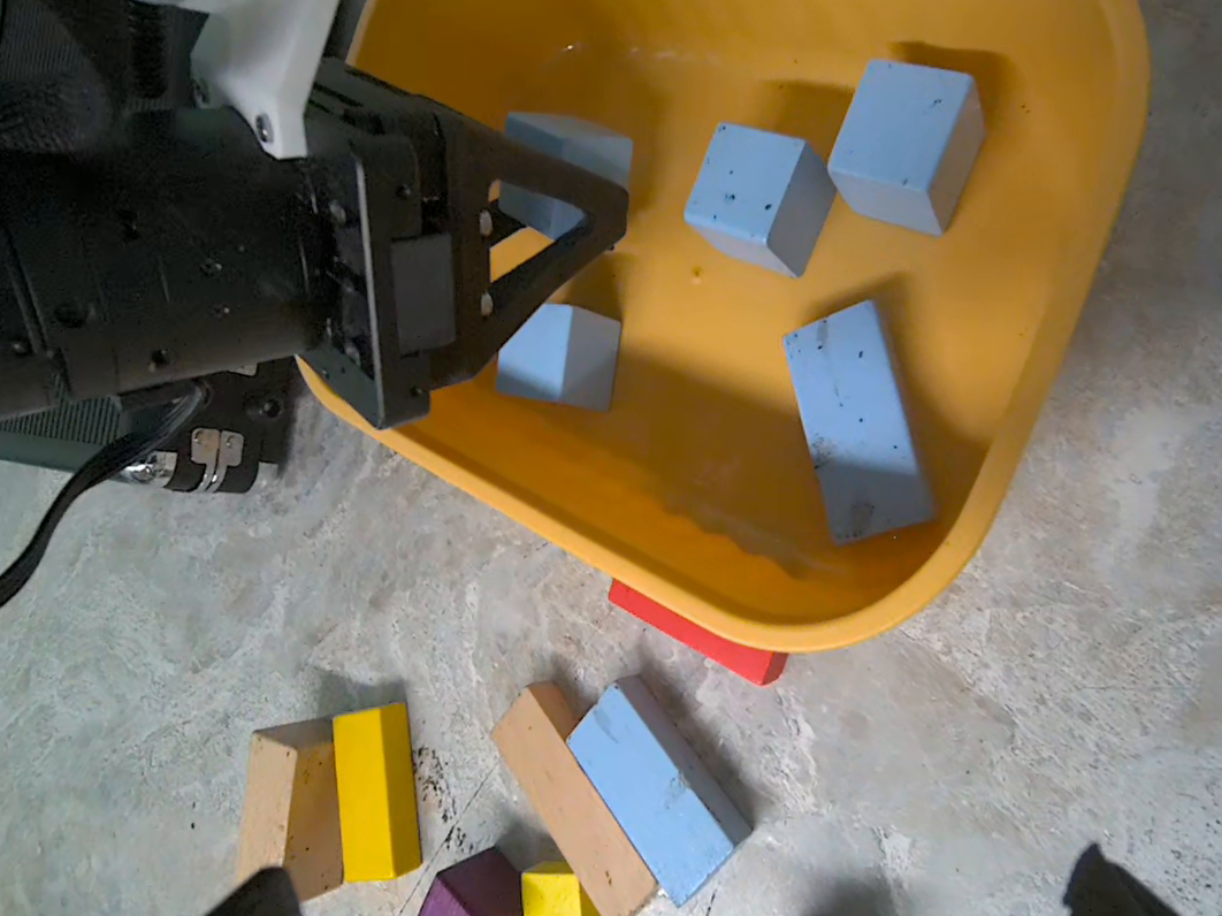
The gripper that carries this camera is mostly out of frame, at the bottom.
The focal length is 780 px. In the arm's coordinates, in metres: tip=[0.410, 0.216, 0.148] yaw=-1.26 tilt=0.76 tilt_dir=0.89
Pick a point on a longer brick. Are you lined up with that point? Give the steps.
Longer brick: pixel (858, 420)
Going straight down, the gripper lands at: (908, 735)
Error right in the picture ≈ -0.005 m
Error up in the picture ≈ 0.082 m
Picture right, in the arm's axes = (cos(yaw), sin(yaw)) = (cos(-1.26), sin(-1.26)) = (0.306, -0.952)
Picture up, in the arm's axes = (-sin(yaw), cos(yaw)) = (0.952, 0.306)
Move = error right × picture right + error up × picture up = -0.005 × (0.306, -0.952) + 0.082 × (0.952, 0.306) = (0.077, 0.030) m
New position = tip + move = (0.410, 0.216) + (0.077, 0.030) = (0.487, 0.246) m
Length of the move = √(0.077² + 0.030²) = 0.083 m
Lined up (within 0.02 m)? 0.083 ≥ 0.02, so no
